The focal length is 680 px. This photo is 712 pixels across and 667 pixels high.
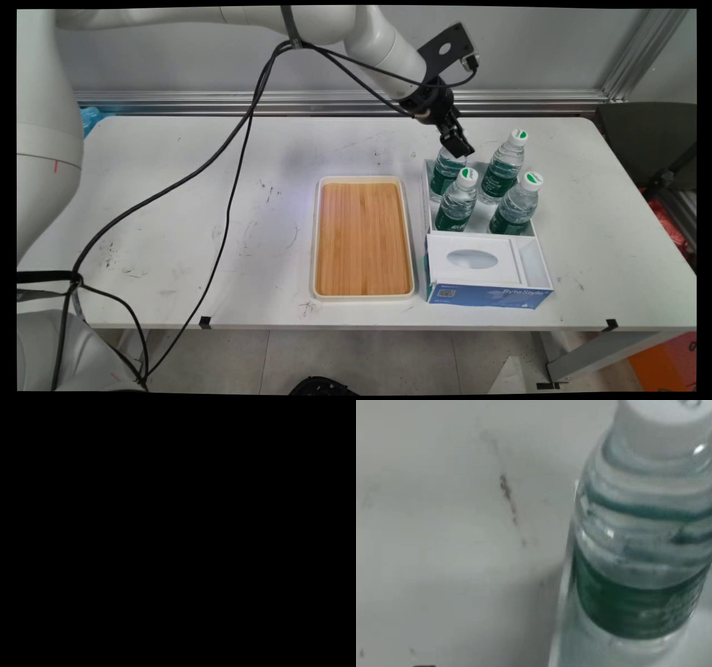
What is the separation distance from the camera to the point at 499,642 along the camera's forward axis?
38.3 cm

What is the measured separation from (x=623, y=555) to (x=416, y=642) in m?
0.159

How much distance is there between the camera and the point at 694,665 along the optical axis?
36.7 centimetres

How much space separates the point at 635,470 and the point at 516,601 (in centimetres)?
16.9

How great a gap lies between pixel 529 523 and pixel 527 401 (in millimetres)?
96

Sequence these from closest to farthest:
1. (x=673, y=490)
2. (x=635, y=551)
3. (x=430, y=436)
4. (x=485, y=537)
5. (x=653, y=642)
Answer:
(x=673, y=490) < (x=635, y=551) < (x=653, y=642) < (x=485, y=537) < (x=430, y=436)

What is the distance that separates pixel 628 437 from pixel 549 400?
0.239m

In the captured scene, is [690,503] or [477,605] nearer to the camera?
[690,503]

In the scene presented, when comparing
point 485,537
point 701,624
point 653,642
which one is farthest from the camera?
point 485,537

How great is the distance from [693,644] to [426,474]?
197 mm

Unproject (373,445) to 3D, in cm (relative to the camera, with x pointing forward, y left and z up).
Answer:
(45.8, 10.9, 6.0)

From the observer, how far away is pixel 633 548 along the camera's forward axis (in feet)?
0.890

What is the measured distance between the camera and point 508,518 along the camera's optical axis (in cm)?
42.2

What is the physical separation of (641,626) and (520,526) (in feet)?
0.398

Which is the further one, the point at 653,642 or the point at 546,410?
the point at 546,410

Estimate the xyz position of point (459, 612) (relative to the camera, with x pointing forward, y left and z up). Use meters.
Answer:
(0.393, 0.043, -0.046)

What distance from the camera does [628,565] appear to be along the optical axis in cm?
28.2

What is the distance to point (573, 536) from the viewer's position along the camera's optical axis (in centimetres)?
30.8

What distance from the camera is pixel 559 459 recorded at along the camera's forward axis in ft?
1.449

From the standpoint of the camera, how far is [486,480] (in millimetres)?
437

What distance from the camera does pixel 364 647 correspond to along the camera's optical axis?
386mm

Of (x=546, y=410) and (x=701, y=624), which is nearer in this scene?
(x=701, y=624)

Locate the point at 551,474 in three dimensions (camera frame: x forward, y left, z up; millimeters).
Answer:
(436, -11, 37)
